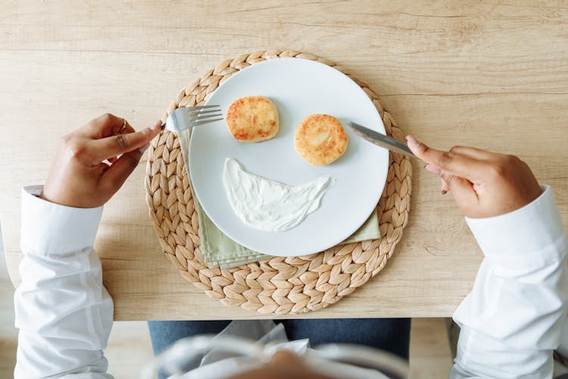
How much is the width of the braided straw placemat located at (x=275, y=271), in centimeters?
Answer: About 36.1 centimeters.
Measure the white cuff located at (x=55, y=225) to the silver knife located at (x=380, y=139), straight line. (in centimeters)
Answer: About 44.5 centimeters.
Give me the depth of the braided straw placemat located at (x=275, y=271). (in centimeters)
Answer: About 99.9 centimeters.
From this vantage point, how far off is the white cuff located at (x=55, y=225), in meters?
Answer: About 0.946 meters.
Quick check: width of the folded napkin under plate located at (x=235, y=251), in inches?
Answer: About 9.8 inches.
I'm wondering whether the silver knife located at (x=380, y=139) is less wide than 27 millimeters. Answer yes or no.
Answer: Yes.
